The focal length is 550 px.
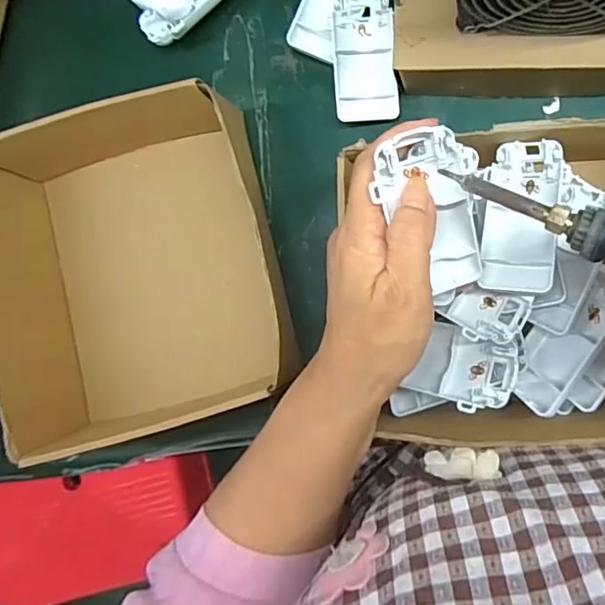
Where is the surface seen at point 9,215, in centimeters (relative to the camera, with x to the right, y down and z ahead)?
(-20.0, -6.7, 43.3)

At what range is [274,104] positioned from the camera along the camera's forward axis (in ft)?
1.37

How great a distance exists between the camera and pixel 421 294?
26.4 centimetres

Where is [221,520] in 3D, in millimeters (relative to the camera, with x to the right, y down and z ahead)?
(-39, 116, 342)

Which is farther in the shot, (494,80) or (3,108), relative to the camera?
(3,108)

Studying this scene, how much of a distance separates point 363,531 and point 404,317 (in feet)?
0.34

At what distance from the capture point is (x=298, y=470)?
1.013 ft

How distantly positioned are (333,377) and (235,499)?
0.310ft

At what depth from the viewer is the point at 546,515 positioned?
25.2 cm

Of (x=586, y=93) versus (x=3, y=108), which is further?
(x=3, y=108)

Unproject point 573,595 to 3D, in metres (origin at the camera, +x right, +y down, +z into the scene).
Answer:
(0.111, 0.116, 0.226)

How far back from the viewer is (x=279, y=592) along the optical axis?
33.7 centimetres

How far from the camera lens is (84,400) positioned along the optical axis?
0.47 m

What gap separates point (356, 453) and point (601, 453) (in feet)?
0.43

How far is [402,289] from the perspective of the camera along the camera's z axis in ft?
0.86

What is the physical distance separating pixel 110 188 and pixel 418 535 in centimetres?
32.7

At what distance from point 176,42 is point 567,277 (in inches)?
13.25

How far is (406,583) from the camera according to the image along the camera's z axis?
24.8 cm

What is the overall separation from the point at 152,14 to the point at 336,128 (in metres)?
0.17

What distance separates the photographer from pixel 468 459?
0.899 feet
